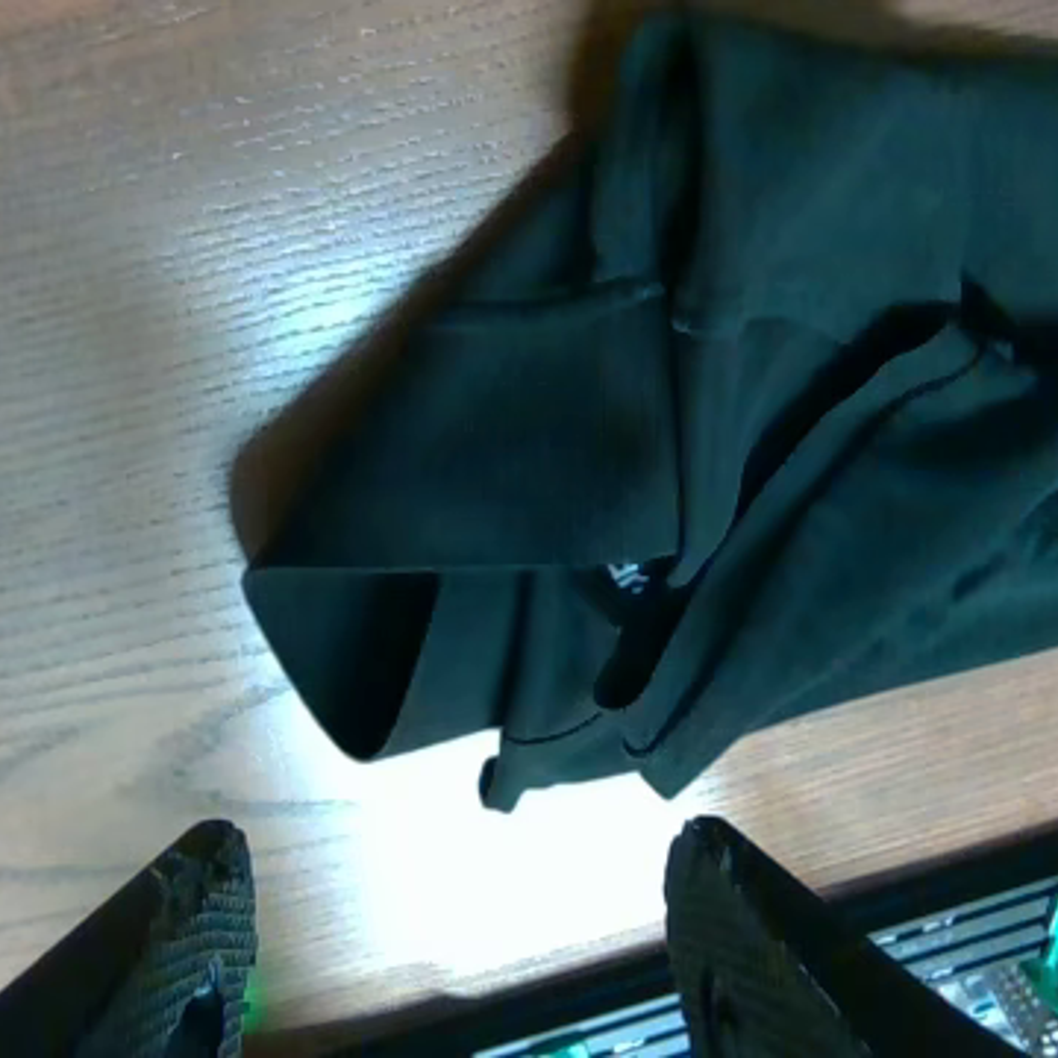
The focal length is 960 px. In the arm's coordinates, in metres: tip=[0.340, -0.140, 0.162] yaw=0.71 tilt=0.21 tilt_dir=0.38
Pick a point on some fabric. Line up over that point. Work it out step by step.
Fabric: at (897, 395)
Where the gripper would land: (328, 330)
Error right in the picture ≈ 0.144 m
Error up in the picture ≈ -0.016 m
Picture right, in the arm's axes = (cos(yaw), sin(yaw)) = (cos(0.71), sin(0.71)) = (0.758, 0.652)
Picture up, in the arm's axes = (-sin(yaw), cos(yaw)) = (-0.652, 0.758)
Move = error right × picture right + error up × picture up = 0.144 × (0.758, 0.652) + (-0.016) × (-0.652, 0.758) = (0.120, 0.082) m
Target = tip + move = (0.340, -0.140) + (0.120, 0.082) = (0.460, -0.058) m
Length of the move = √(0.120² + 0.082²) = 0.145 m
Lined up already (within 0.02 m)? 0.145 ≥ 0.02, so no
